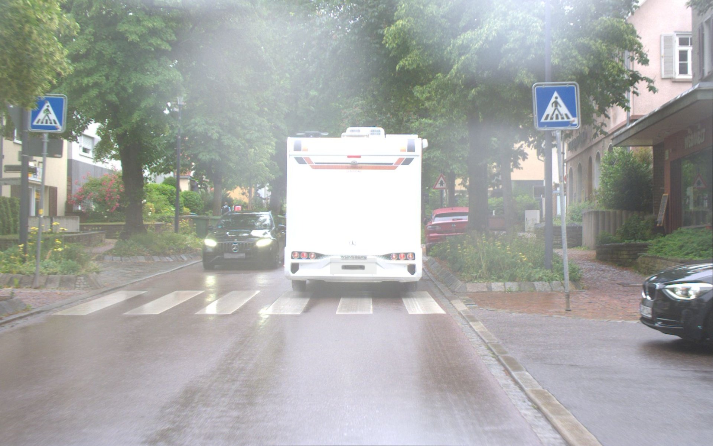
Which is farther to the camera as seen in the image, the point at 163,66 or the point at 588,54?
the point at 163,66

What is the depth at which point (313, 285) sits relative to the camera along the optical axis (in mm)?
20202

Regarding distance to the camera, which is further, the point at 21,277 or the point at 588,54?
the point at 588,54

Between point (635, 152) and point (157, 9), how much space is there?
14789mm

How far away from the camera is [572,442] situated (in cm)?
824

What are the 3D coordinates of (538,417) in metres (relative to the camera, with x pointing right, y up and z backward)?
(1.32, -1.42, -9.12)

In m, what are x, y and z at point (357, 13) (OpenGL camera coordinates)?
(0.07, 4.44, -27.72)

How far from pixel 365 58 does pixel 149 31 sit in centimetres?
608

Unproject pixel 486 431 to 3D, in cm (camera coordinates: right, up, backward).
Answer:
(89, -142, -856)

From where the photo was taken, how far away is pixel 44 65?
18040 mm

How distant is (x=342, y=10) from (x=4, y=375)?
17.9 meters

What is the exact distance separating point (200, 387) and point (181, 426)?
1700 millimetres

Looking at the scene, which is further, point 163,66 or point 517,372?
point 163,66

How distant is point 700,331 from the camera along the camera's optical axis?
42.2ft

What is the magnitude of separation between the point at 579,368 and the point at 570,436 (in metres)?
3.25

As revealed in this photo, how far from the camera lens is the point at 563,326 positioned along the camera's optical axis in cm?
1559

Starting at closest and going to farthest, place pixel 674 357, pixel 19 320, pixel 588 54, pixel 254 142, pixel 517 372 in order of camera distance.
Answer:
pixel 517 372 → pixel 674 357 → pixel 19 320 → pixel 588 54 → pixel 254 142

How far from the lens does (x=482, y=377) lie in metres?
11.2

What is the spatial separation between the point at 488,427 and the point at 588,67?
1641 cm

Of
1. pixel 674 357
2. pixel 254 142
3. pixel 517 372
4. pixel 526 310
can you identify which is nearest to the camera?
pixel 517 372

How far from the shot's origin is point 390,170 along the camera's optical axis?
20309mm

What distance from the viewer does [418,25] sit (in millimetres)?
25325

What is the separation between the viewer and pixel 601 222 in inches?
1524
